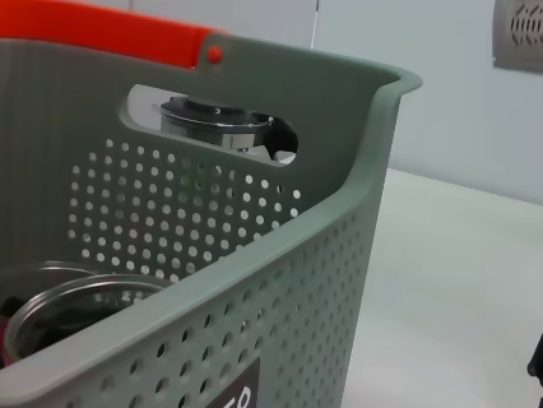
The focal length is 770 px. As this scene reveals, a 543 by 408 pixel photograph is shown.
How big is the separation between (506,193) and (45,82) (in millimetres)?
587

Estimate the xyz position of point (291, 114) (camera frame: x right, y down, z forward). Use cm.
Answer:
(1.0, -4.6, 39.3)

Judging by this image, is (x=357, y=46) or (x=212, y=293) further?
(x=357, y=46)

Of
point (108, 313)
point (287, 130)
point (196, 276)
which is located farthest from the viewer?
point (287, 130)

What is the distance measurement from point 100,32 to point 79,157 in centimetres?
7.3

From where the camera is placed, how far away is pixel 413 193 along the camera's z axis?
83.0 centimetres

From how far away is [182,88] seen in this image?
422 millimetres

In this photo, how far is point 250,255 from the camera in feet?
0.721

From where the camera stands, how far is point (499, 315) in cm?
56.5

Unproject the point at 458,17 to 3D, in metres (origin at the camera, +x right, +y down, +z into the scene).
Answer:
(0.208, -0.209, 0.855)

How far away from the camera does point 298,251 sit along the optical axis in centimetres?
25.5

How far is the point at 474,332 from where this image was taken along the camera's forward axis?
20.99 inches

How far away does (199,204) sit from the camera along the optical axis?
43.5 centimetres

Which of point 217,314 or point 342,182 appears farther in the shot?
point 342,182

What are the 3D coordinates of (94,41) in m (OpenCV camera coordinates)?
(-0.098, -0.090, 0.437)

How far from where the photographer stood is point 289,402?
0.288 meters

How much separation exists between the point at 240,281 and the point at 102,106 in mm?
264

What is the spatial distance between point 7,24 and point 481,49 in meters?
0.568

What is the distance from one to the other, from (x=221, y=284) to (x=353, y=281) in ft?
0.471

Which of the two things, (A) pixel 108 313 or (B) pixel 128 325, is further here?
(A) pixel 108 313

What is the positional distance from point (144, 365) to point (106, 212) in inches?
10.99

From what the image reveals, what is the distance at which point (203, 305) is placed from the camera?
19.3 centimetres

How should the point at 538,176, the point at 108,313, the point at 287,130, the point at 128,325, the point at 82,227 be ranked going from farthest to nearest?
1. the point at 538,176
2. the point at 287,130
3. the point at 82,227
4. the point at 108,313
5. the point at 128,325
